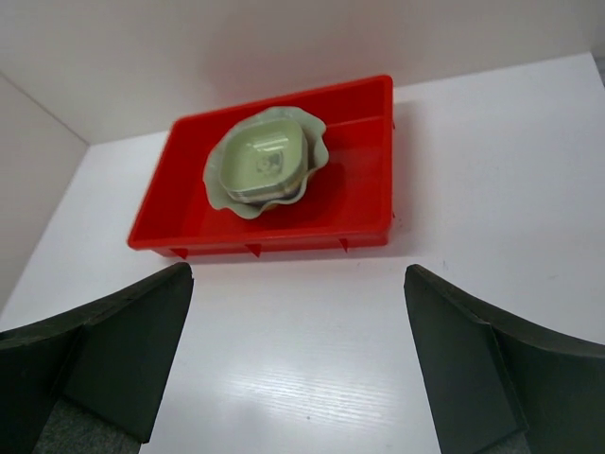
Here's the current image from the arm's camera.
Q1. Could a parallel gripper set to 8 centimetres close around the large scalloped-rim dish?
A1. No

